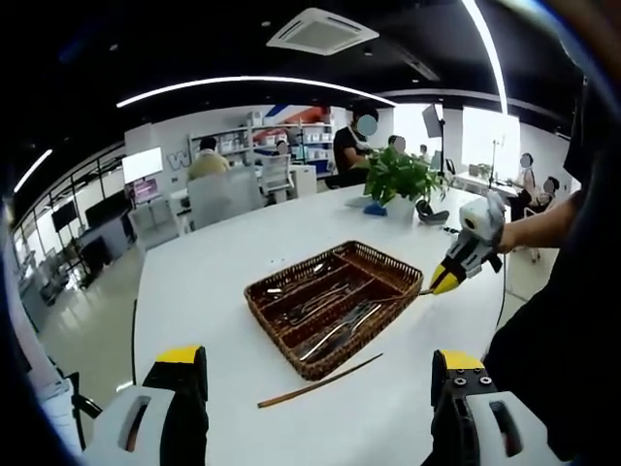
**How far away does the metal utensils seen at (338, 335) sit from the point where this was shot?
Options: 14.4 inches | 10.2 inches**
14.4 inches

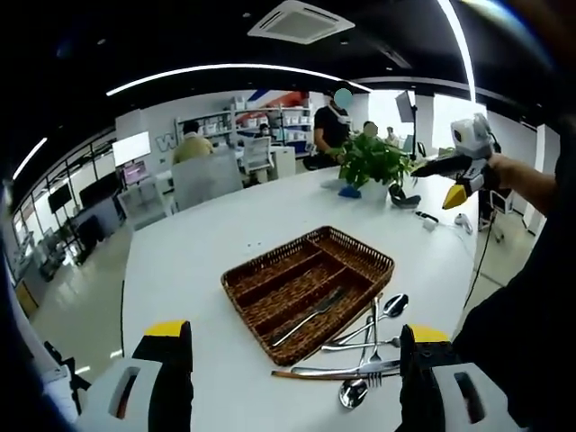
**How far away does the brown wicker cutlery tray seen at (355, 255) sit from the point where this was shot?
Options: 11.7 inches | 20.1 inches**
20.1 inches

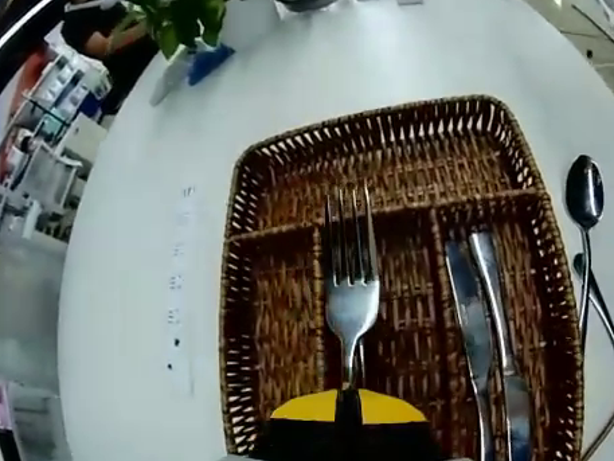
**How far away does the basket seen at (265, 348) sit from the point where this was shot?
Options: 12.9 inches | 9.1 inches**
9.1 inches

